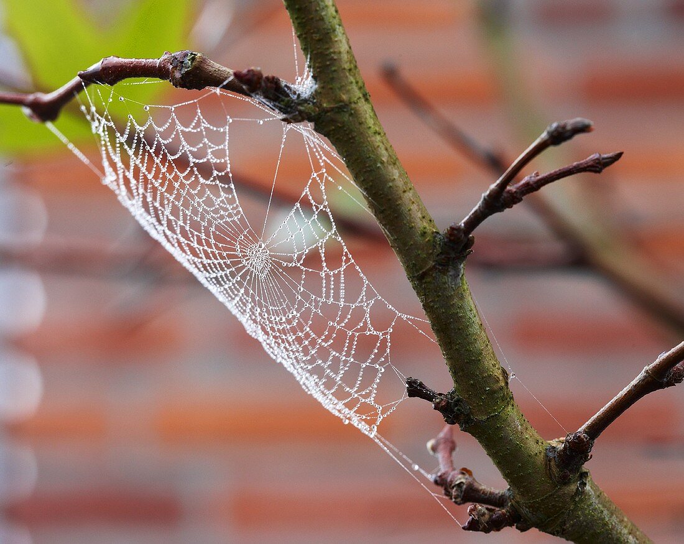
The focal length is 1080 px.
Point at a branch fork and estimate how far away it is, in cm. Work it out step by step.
Position in the image: (525, 186)
Endpoints: (443, 252), (592, 129)
Apparent size = sqrt((592 - 443)^2 + (252 - 129)^2) = 193 px
Actual size: about 6.5 cm
Distance from the camera = focal length * actual size / apparent size = 1080 * 6.5 / 193 = 36.4 cm
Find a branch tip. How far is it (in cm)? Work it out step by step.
Position in the image: (566, 130)
Endpoints: (542, 137), (592, 122)
Apparent size = sqrt((592 - 542)^2 + (137 - 122)^2) = 52 px
Actual size: about 1.6 cm
Distance from the camera = focal length * actual size / apparent size = 1080 * 1.6 / 52 = 33.2 cm
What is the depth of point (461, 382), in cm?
39.1
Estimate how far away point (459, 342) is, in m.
0.39
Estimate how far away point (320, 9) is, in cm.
36.7
